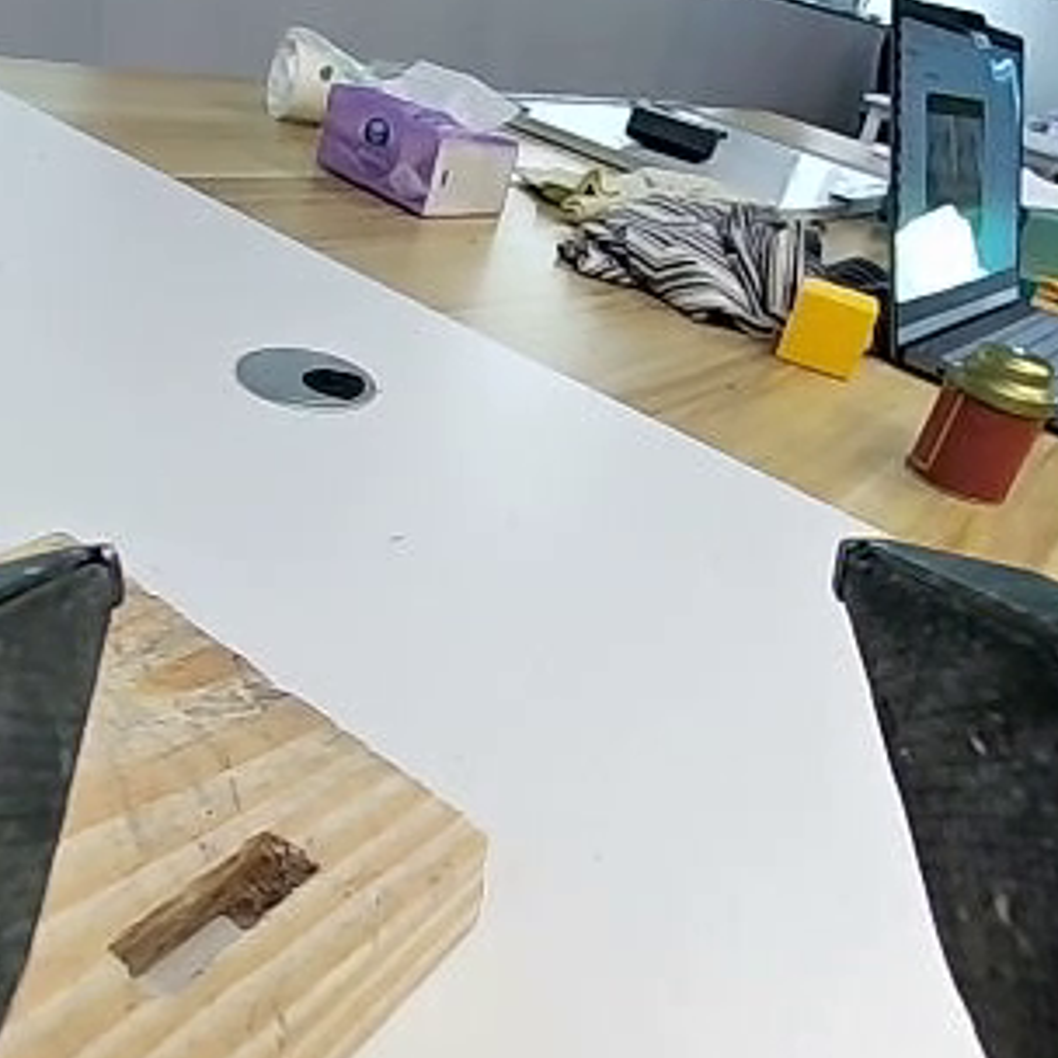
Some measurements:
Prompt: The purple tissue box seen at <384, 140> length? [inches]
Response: 5.9 inches

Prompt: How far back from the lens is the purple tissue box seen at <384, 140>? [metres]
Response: 0.801 metres

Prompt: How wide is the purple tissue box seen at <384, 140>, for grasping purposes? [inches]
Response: 2.6 inches

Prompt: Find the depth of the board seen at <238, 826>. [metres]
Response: 0.205 metres

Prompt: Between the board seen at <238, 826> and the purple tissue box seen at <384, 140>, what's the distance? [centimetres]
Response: 69.6 centimetres

